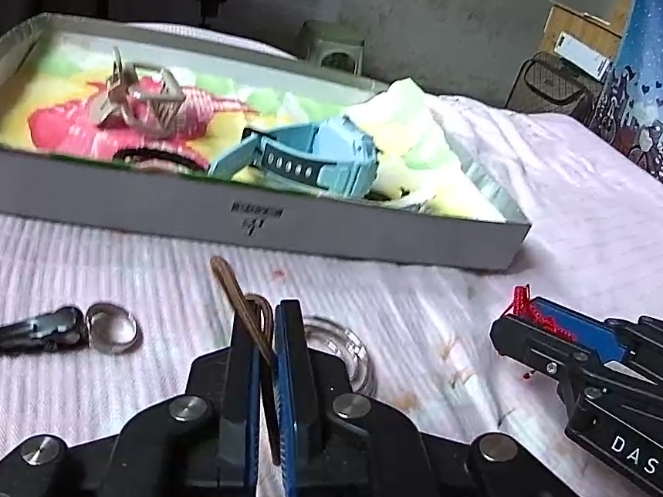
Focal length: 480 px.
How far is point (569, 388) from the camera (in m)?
0.147
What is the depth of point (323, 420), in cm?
7.4
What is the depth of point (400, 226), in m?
0.238
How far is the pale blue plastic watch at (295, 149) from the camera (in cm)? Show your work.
Real span ≈ 8.1 cm
Opposite edges: (239, 141), (378, 163)
Span in pixels = √((378 - 239)² + (163 - 141)²) = 141 px
Distance from the camera = focal length × real span / span in pixels = 480 × 8.1 / 141 = 27.6 cm
